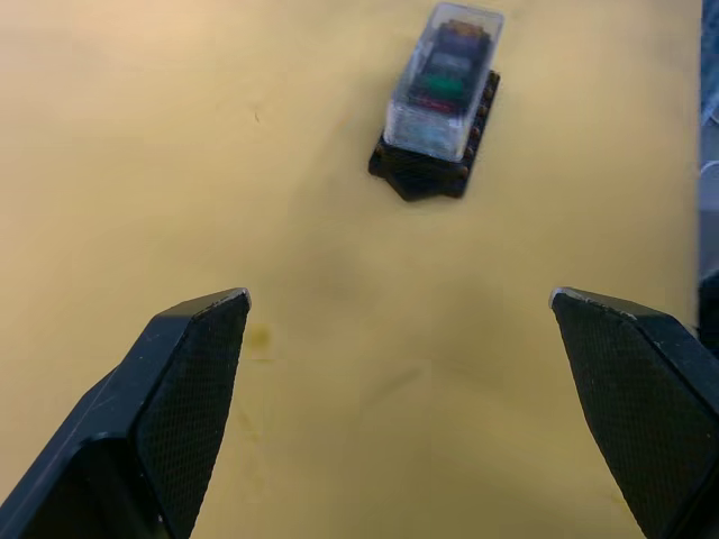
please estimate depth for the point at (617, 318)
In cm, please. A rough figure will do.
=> 8 cm
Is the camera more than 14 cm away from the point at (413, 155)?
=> yep
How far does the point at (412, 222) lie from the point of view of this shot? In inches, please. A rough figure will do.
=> 8 in
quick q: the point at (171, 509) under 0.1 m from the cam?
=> yep
